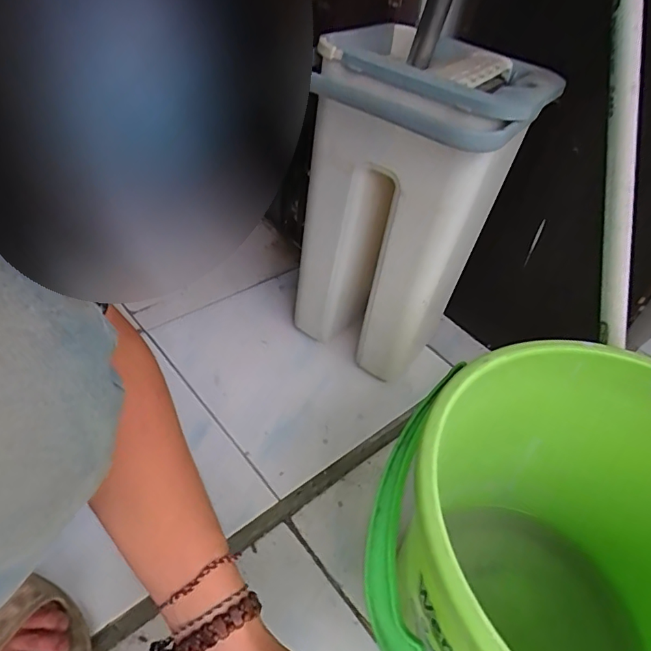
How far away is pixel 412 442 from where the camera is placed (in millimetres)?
392

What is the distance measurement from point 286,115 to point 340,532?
0.603 m

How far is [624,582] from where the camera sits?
1.501ft

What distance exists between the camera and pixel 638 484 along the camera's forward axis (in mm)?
434

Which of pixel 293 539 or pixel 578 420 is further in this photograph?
pixel 293 539

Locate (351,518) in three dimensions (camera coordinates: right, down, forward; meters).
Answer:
(0.029, 0.210, 0.545)

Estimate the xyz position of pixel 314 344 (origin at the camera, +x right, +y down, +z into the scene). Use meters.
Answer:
(-0.014, 0.026, 0.680)

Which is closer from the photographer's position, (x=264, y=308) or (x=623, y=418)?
(x=623, y=418)

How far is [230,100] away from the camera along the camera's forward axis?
795 millimetres

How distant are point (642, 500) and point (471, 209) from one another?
0.987 ft

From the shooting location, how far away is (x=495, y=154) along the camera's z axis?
1.338 feet

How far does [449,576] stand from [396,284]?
1.227ft

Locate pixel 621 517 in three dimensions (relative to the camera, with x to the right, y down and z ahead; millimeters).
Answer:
(270, 175, 455)

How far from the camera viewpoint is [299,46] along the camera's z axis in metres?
0.692

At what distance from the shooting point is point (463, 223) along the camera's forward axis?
50.2 centimetres

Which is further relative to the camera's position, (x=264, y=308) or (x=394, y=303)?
(x=264, y=308)

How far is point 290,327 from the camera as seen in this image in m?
0.704

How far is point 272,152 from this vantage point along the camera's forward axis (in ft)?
2.670

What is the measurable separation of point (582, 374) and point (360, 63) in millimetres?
328

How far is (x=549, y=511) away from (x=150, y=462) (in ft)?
1.323

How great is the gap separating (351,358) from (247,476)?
0.681 ft

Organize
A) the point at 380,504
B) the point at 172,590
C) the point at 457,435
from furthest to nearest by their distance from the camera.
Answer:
the point at 457,435, the point at 380,504, the point at 172,590

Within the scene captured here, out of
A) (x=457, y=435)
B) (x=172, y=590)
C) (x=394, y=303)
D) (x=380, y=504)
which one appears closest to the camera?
(x=172, y=590)
